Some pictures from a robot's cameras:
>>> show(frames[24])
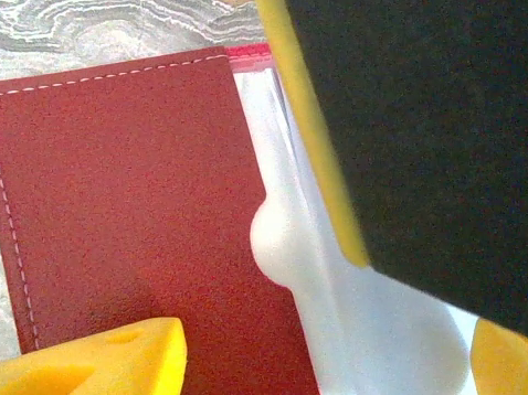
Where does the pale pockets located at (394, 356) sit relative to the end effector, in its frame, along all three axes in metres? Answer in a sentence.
From the current fingertip position, the pale pockets located at (394, 356) is reached by moving 0.016 m right, 0.011 m down and 0.007 m forward.
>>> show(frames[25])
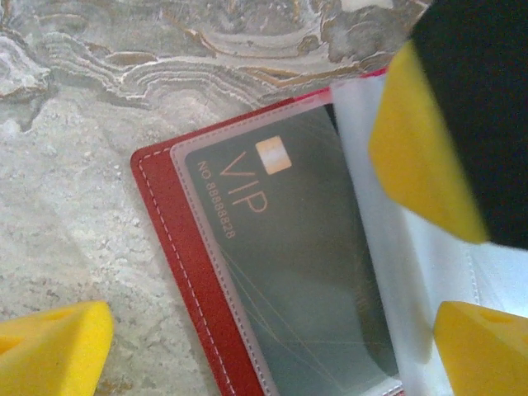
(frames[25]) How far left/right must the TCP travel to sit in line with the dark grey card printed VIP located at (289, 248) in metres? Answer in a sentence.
The side offset from the fingertips to the dark grey card printed VIP located at (289, 248) works out to 0.005 m right.
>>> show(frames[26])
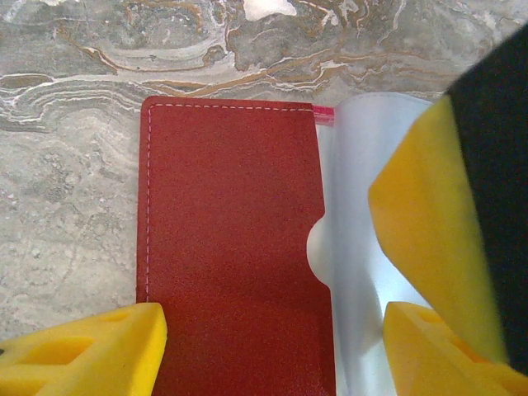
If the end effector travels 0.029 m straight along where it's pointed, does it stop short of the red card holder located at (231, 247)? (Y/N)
N.
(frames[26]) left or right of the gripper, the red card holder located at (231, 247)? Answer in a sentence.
To line up with the red card holder located at (231, 247), the gripper must shift left.
